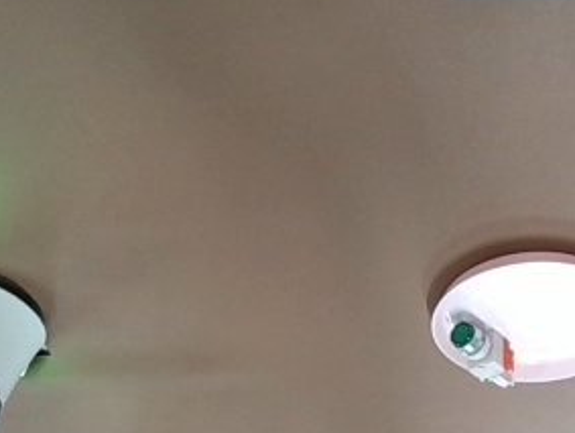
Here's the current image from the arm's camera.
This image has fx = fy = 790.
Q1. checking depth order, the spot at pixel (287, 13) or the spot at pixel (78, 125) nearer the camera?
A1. The spot at pixel (287, 13)

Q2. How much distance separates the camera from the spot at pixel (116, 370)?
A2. 84.9 cm

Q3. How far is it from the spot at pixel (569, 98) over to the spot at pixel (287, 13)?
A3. 19.2 cm

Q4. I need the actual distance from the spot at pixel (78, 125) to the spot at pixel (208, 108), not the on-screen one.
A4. 9.7 cm

